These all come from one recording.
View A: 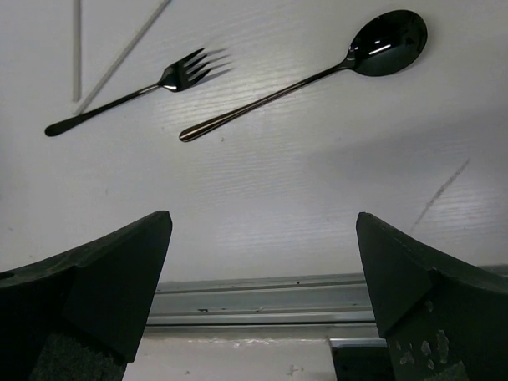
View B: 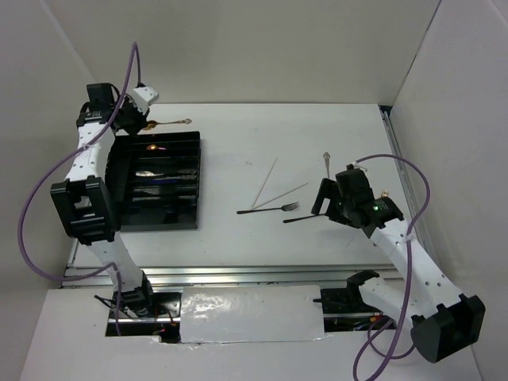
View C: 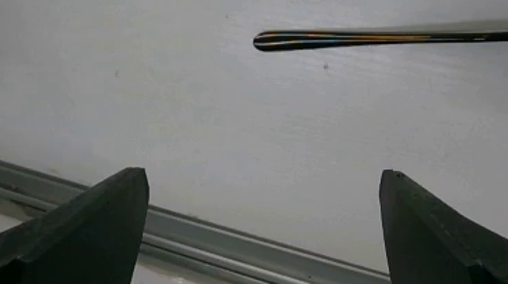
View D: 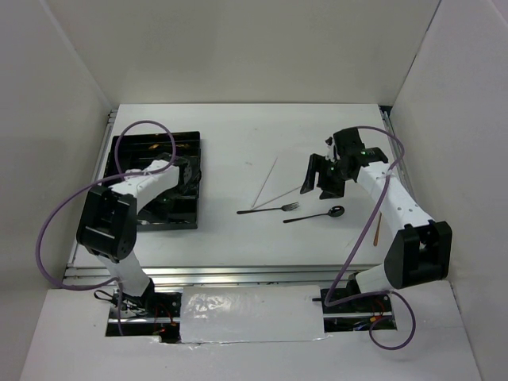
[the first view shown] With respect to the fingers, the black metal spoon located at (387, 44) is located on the right.
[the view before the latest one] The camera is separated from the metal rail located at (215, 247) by 16 inches.
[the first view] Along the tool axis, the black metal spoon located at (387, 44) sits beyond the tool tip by 5 inches.
